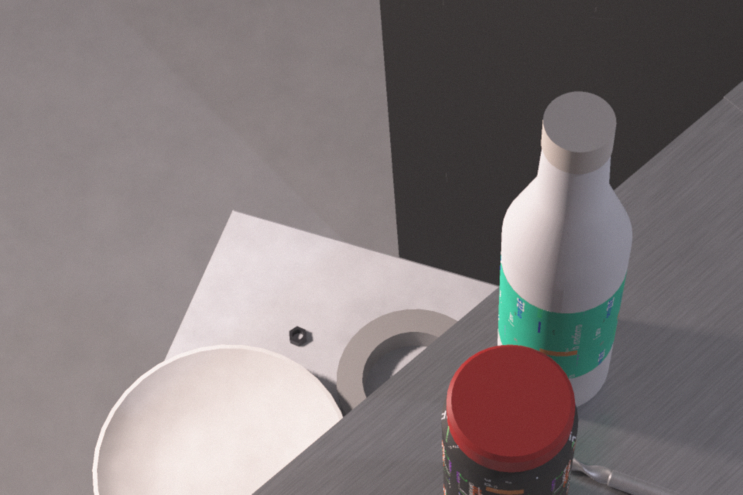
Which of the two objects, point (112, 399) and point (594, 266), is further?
point (112, 399)

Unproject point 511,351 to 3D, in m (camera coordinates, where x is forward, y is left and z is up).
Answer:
(0.700, -0.061, -0.046)

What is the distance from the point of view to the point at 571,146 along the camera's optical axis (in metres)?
0.653

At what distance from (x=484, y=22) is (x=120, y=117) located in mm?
904

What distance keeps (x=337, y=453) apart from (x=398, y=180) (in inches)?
42.23

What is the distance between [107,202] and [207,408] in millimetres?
1120

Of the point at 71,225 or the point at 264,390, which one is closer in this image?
the point at 264,390

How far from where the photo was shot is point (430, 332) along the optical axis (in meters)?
1.197

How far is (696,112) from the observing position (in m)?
1.577

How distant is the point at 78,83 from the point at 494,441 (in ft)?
5.873

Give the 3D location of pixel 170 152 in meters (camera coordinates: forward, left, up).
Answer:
(2.303, 0.289, 0.137)

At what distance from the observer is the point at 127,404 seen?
1167 mm

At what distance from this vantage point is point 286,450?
1177 millimetres

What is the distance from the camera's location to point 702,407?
0.843 meters

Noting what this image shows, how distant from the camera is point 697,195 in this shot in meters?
0.906

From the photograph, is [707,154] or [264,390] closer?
[707,154]

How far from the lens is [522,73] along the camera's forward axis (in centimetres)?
162.1
